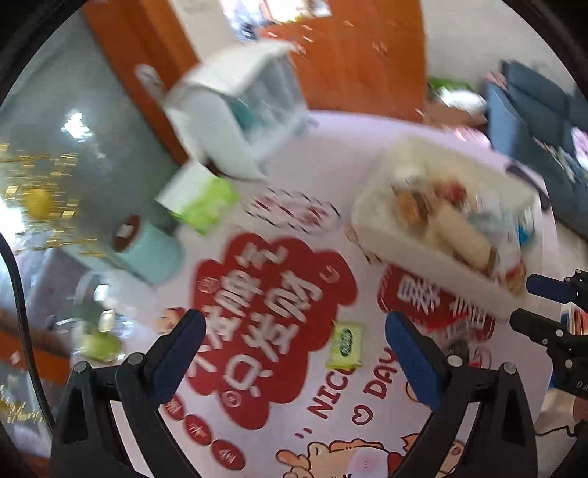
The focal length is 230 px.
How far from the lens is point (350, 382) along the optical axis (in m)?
0.265

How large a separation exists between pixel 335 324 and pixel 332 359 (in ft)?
0.175

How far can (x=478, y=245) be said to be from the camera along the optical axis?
0.803 feet

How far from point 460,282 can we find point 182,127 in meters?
0.575

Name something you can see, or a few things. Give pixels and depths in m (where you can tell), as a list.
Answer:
- white bin [371, 220]
- small green snack packet [345, 345]: 0.280 m
- round table [330, 146]: 0.527 m

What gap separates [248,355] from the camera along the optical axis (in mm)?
322

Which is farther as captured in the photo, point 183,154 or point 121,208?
point 183,154

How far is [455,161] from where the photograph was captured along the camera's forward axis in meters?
0.329

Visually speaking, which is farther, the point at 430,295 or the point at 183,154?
the point at 183,154

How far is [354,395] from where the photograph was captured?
0.254 m

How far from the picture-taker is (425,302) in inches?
11.43

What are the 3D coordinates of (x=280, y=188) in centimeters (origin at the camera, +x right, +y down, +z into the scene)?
(-2.6, -13.6, 49.1)

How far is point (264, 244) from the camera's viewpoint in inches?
16.62

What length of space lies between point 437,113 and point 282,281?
1.657 meters

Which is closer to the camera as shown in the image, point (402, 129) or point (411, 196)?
point (411, 196)

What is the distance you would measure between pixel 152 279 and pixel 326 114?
67.6cm

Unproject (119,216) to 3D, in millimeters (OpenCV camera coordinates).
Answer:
(-399, -75, 405)

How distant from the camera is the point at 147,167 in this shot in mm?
430
